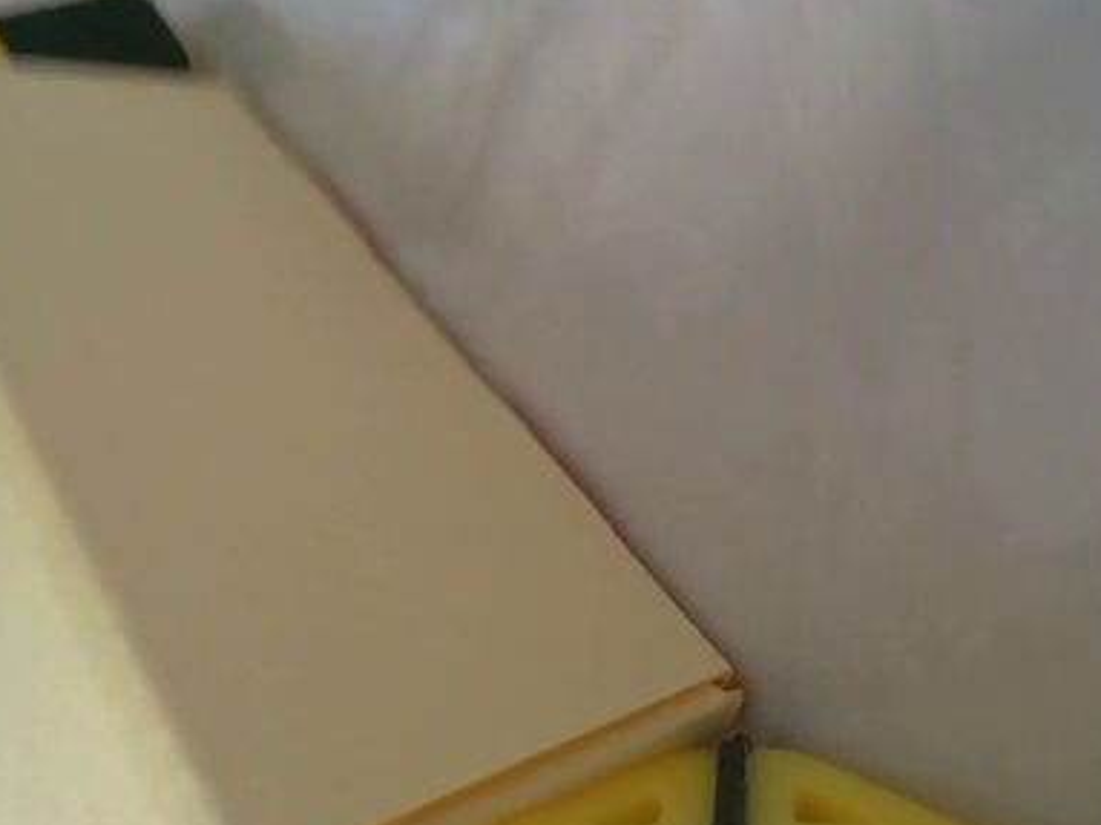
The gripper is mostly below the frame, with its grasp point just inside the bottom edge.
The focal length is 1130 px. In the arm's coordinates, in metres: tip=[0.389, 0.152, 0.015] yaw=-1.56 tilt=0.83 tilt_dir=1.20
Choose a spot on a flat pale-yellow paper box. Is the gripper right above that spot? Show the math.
Flat pale-yellow paper box: pixel (234, 559)
Where the gripper would land: (756, 798)
Error right in the picture ≈ -0.024 m
Error up in the picture ≈ 0.024 m
Picture right, in the arm's axes = (cos(yaw), sin(yaw)) = (cos(-1.56), sin(-1.56)) = (0.011, -1.000)
Picture up, in the arm's axes = (-sin(yaw), cos(yaw)) = (1.000, 0.011)
Move = error right × picture right + error up × picture up = -0.024 × (0.011, -1.000) + 0.024 × (1.000, 0.011) = (0.024, 0.024) m
Target = tip + move = (0.389, 0.152) + (0.024, 0.024) = (0.413, 0.176) m
Length of the move = √(0.024² + 0.024²) = 0.034 m
Lined up (within 0.02 m)? 0.034 ≥ 0.02, so no
